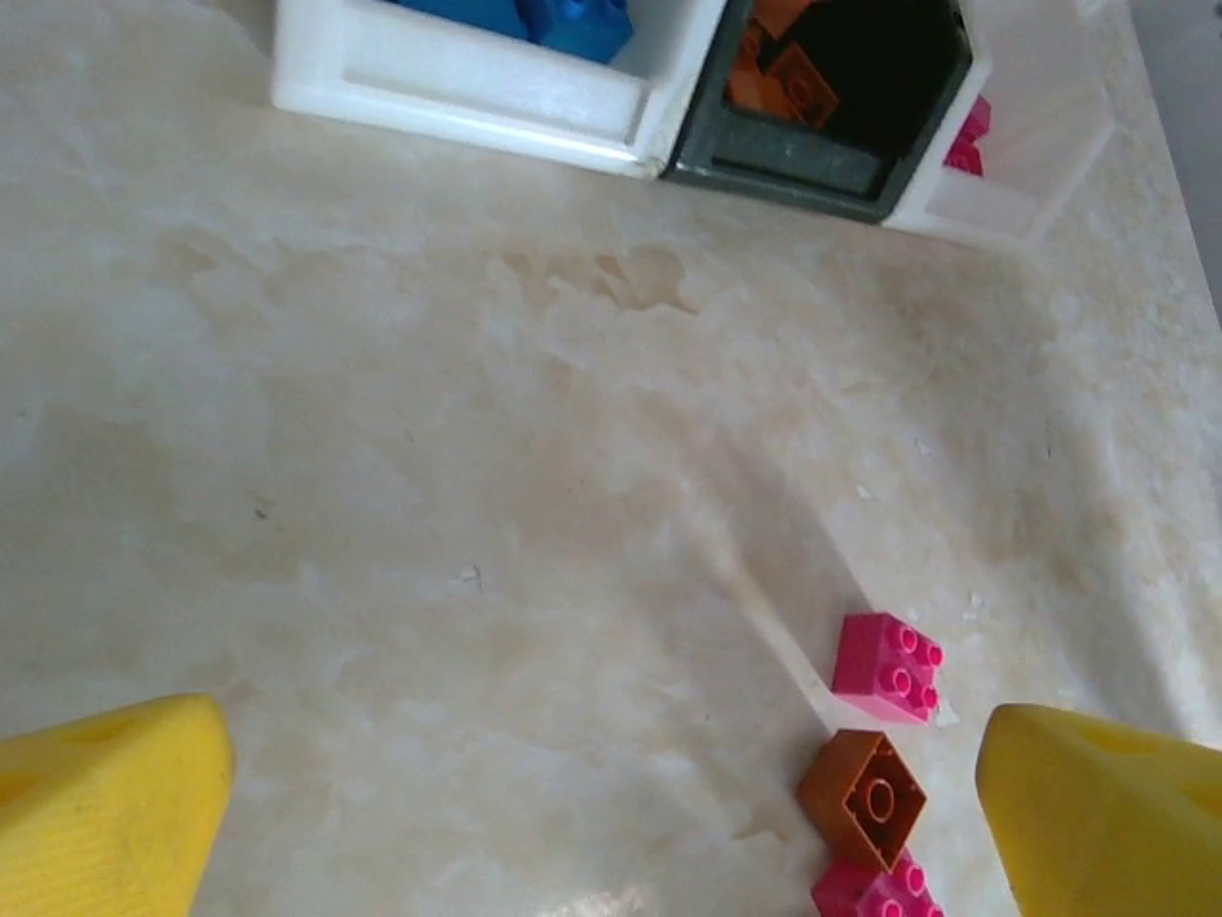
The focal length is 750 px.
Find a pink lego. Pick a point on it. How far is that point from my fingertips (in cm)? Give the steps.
Where the fingertips would meet: at (604, 739), depth ≈ 9.4 cm
Pink lego: at (888, 660), depth ≈ 26.8 cm
Forward = object depth - fingertip depth = 26.8 - 9.4 = 17.4 cm
Right of the fingertips ≈ 10.3 cm
Down from the fingertips ≈ 3.6 cm
Total distance = sqrt(forward^2 + right^2 + down^2) = sqrt(17.4^2 + 10.3^2 + 3.6^2) = 20.5 cm
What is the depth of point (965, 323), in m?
0.39
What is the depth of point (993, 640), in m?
0.34
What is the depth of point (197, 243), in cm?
19.2
